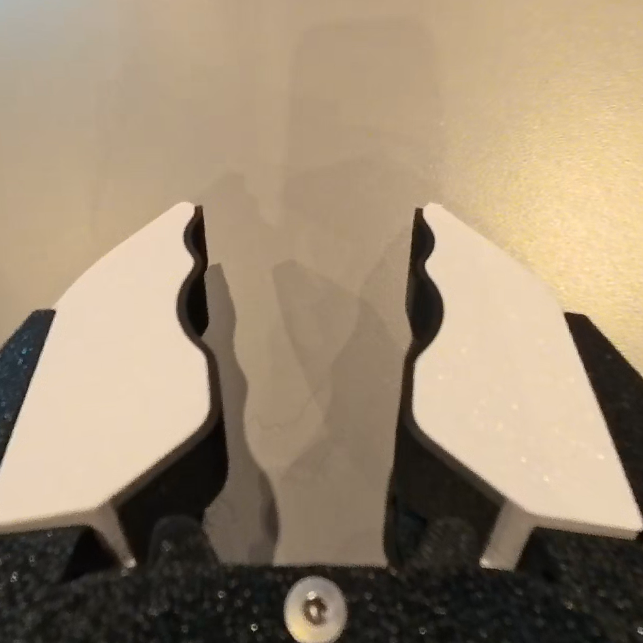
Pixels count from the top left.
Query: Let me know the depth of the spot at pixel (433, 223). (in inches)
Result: Its depth is about 4.5 in.
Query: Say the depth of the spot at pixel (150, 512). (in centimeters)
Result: I'd estimate 7.0 cm.
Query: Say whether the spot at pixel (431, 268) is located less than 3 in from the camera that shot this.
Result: nope
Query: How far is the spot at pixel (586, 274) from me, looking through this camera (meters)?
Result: 0.133 m or so.
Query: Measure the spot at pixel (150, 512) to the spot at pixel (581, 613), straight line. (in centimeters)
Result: It's about 4.9 cm.
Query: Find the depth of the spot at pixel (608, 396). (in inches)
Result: The spot at pixel (608, 396) sits about 3.1 in away.
